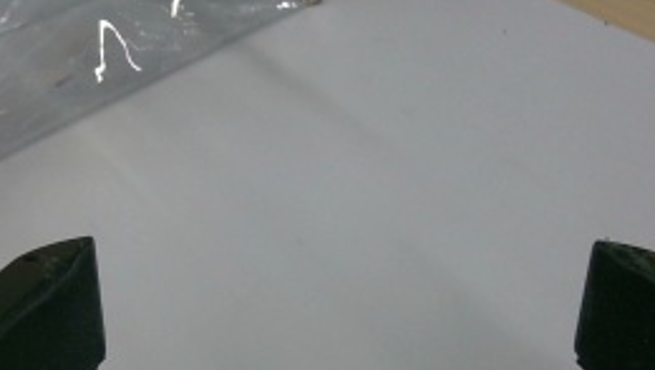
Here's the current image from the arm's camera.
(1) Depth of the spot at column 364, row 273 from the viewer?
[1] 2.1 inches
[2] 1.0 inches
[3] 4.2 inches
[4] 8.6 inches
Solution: 4
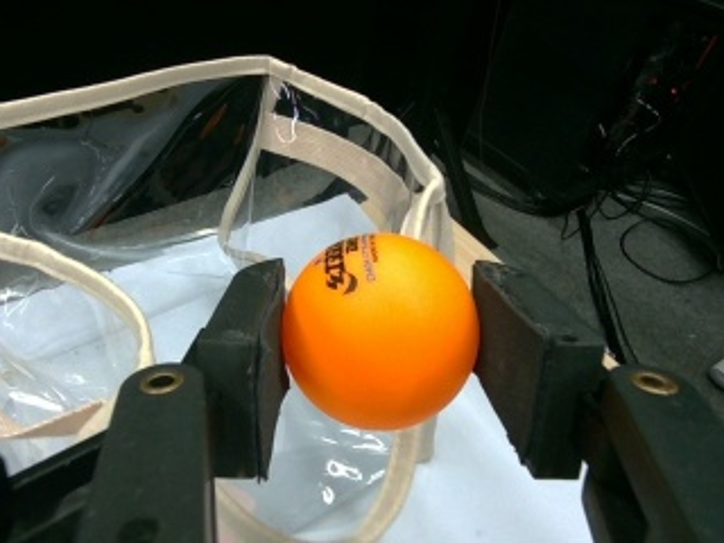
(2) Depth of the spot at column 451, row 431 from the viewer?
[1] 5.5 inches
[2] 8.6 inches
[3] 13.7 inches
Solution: 3
